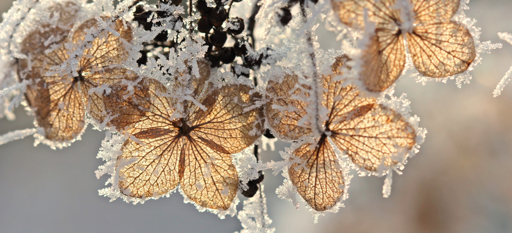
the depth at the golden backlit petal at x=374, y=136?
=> ~72 mm
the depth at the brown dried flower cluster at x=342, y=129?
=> ~74 mm
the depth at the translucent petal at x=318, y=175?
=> ~77 mm
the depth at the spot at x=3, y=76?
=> ~101 mm
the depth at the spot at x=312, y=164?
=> ~77 mm
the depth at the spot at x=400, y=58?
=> ~68 mm
